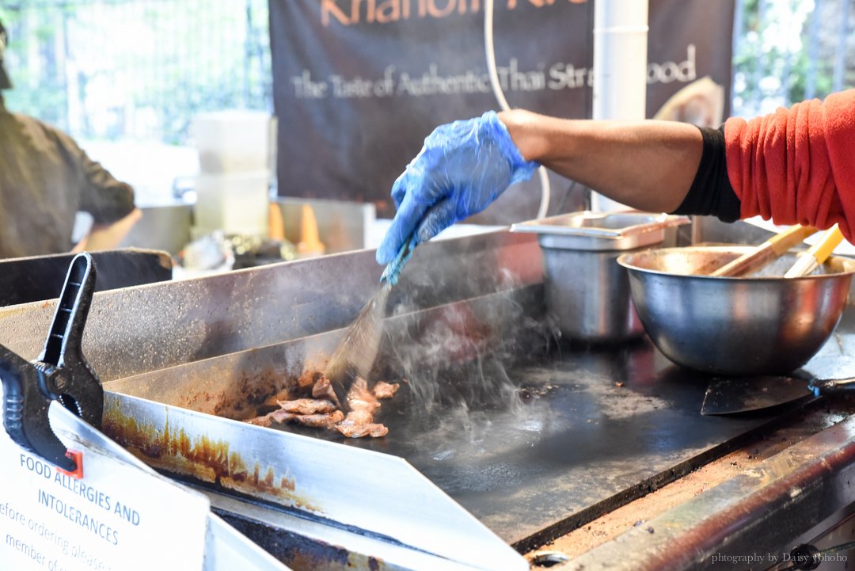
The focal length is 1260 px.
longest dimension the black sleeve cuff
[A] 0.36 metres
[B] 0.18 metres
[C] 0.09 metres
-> [C] 0.09 metres
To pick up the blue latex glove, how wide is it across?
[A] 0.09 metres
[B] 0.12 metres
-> [A] 0.09 metres
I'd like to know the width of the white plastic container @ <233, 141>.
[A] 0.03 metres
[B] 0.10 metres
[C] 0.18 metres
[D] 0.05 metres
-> [C] 0.18 metres
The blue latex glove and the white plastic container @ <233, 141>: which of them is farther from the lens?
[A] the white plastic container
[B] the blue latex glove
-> [A] the white plastic container
